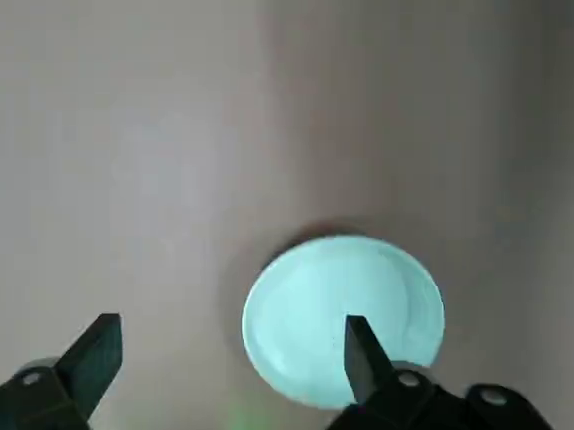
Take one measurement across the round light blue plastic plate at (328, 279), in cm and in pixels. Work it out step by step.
Real size ≈ 19.1 cm
Opposite edges: (251, 360), (428, 273)
Apparent size = sqrt((428 - 251)^2 + (360 - 273)^2) = 197 px
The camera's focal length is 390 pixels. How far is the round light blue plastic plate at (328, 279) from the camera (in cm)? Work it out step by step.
Depth = focal length * real size / apparent size = 390 * 19.1 / 197 = 37.8 cm
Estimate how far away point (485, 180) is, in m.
0.354
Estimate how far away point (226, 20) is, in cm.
32.6
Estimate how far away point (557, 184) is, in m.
0.350
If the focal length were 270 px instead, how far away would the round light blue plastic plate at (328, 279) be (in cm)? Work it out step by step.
Depth = focal length * real size / apparent size = 270 * 19.1 / 197 = 26.2 cm
